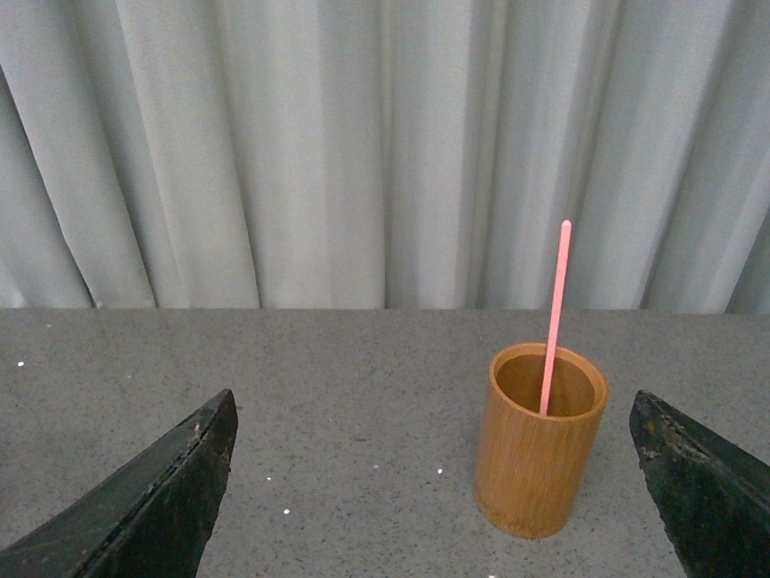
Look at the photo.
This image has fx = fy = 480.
Robot self-check: advance 30 cm in gripper direction; still short of the bamboo holder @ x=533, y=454?
No
Sideways distance, fingertips to the bamboo holder in cm?
9.2 cm right
